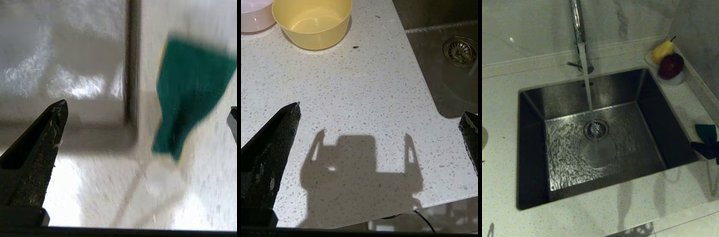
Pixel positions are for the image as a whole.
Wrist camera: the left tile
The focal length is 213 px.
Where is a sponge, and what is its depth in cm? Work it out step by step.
Position in the image: (192, 95)
Endpoints: (170, 155), (205, 45)
Size in the image = sqrt((205 - 170)^2 + (155 - 45)^2) = 115 px
Real size: about 10.5 cm
Distance from the camera = focal length * real size / size in the image = 213 * 10.5 / 115 = 19.4 cm
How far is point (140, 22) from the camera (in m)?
0.197
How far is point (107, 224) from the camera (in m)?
0.192
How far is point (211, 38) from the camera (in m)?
0.194
